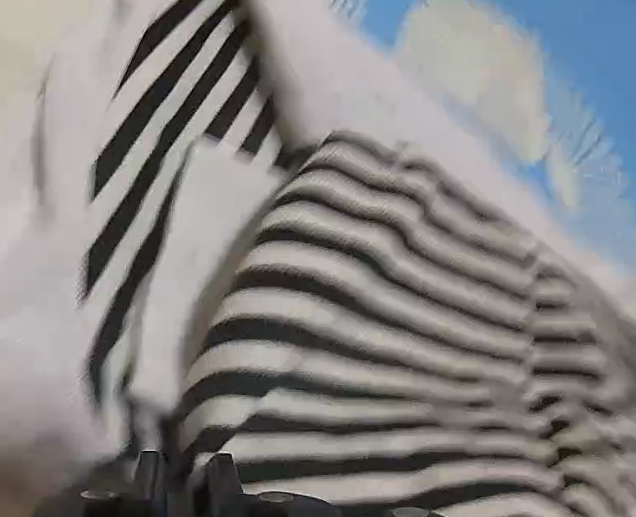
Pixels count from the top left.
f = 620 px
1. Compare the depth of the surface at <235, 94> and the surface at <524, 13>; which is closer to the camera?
The surface at <235, 94>
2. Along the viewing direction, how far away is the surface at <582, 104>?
460 millimetres
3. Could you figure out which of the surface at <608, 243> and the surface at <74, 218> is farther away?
The surface at <608, 243>
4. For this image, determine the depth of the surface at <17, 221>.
193 millimetres
